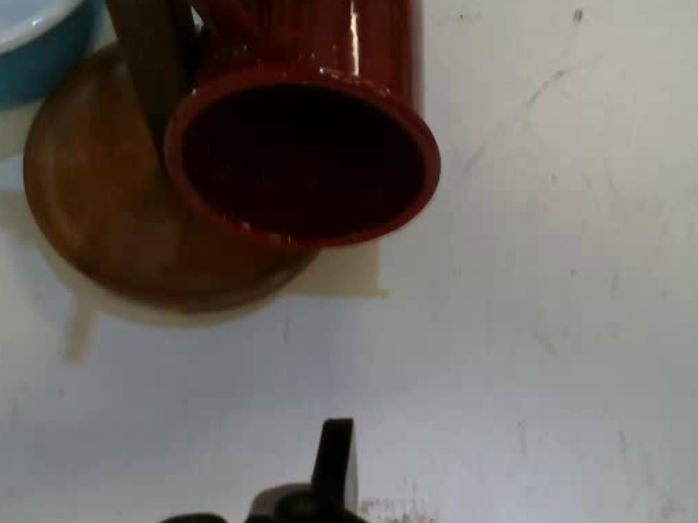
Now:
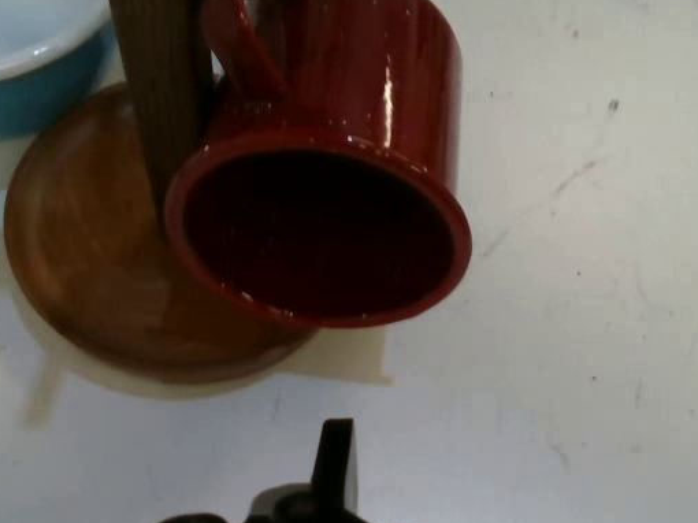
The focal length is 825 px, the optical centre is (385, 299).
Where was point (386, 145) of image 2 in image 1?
[355, 74]
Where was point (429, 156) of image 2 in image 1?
[395, 81]
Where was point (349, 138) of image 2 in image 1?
[320, 70]
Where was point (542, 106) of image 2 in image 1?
[510, 23]
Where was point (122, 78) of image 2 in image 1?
[114, 39]
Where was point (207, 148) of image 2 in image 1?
[194, 92]
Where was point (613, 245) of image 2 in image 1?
[585, 149]
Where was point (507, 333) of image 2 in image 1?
[490, 240]
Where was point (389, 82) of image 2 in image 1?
[354, 15]
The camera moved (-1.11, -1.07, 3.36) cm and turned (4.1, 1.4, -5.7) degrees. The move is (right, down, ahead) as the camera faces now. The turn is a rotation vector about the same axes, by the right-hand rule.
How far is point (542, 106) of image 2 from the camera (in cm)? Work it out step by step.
In image 1: (510, 23)
Lens distortion: small
With the camera's turn undone = (510, 23) rotated by (-4.1, -1.4, 5.7) degrees = (510, 100)
Shift in x = 510 - 542 = -32 px
Pixels from centre = 510 - 385 = 125 px
Depth = (focal length * move right - pixels from centre * move ahead) / shift = (825 * (-1.11) - 125 * 3.36) / (-32) = (-915.75 - 420) / (-32) = -1335.75 / (-32) = 41.7 cm
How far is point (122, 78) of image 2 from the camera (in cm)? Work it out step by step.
In image 1: (114, 39)
Lens distortion: small
With the camera's turn undone = (114, 39) rotated by (-4.1, -1.4, 5.7) degrees = (121, 75)
Shift in y = 75 - 78 = -3 px, too small to triangulate
Estimated depth ~ 39.5 cm
